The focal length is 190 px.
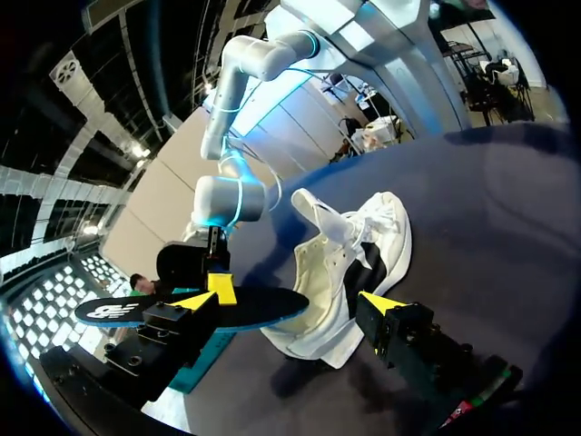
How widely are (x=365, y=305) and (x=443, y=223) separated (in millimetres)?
234

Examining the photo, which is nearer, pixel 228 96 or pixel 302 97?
pixel 228 96

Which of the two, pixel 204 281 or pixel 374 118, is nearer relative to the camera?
pixel 204 281

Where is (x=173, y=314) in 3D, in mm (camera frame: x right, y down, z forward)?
(-48, 39, 63)

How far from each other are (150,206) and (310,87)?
112.50 inches

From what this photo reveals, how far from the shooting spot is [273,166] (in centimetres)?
240.7

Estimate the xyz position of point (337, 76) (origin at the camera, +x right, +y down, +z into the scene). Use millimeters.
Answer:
(727, -2190, 2202)

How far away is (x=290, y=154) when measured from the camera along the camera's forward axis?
8.064 feet

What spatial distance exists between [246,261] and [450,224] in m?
0.631

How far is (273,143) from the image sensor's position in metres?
2.335

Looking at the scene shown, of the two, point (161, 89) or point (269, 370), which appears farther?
point (161, 89)

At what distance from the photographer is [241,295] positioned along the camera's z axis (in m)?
0.182

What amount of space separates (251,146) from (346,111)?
1.612m

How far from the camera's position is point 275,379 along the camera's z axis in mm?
244

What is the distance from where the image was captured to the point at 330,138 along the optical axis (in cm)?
267.5

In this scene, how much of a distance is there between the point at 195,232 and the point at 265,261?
28.0cm

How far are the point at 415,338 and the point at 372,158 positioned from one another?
0.546 meters

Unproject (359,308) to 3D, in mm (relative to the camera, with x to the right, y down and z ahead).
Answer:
(41, 50, 98)

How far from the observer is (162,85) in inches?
127.23

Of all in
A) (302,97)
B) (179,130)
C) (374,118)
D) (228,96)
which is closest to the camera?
(228,96)

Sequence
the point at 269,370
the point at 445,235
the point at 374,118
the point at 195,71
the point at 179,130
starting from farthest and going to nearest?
the point at 195,71
the point at 374,118
the point at 179,130
the point at 269,370
the point at 445,235

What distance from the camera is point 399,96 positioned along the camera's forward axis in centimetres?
54.4

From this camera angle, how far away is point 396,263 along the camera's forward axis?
22.6cm
